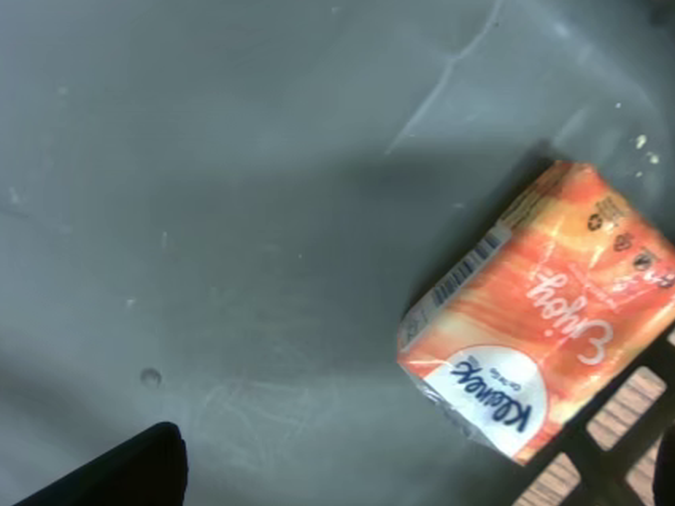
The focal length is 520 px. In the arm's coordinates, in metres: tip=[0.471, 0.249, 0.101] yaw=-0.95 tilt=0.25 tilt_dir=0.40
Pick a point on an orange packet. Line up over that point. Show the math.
Orange packet: pixel (478, 356)
Spot straight below the gripper: (395, 313)
Error right in the picture ≈ 0.025 m
Error up in the picture ≈ -0.005 m
Picture right, in the arm's axes = (cos(yaw), sin(yaw)) = (cos(-0.95), sin(-0.95)) = (0.582, -0.813)
Picture up, in the arm's axes = (-sin(yaw), cos(yaw)) = (0.813, 0.582)
Move = error right × picture right + error up × picture up = 0.025 × (0.582, -0.813) + (-0.005) × (0.813, 0.582) = (0.010, -0.023) m
Target = tip + move = (0.471, 0.249) + (0.010, -0.023) = (0.481, 0.226) m
Length of the move = √(0.010² + (-0.023)²) = 0.025 m
Lined up before the move (within 0.02 m)? 0.025 ≥ 0.02, so no
